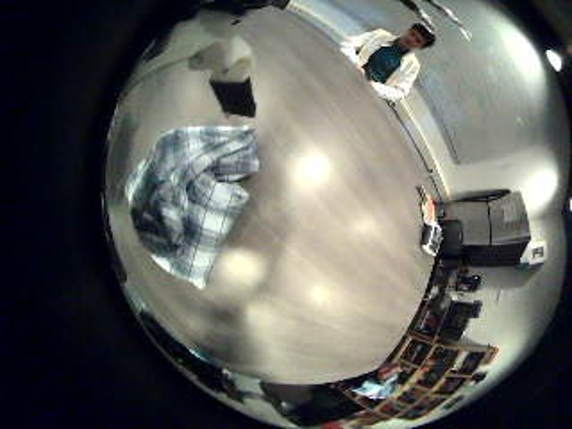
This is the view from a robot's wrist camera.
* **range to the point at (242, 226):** 20.2 cm
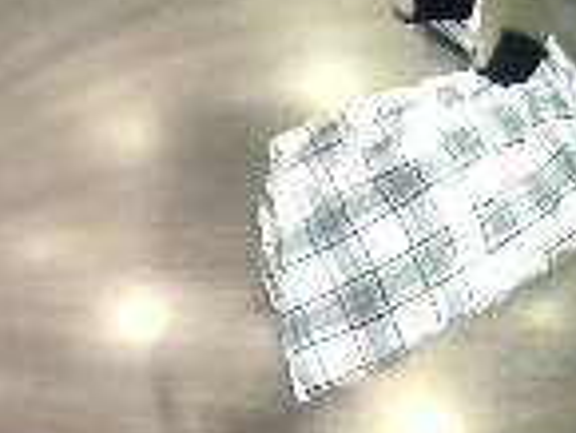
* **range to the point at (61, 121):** 31.4 cm
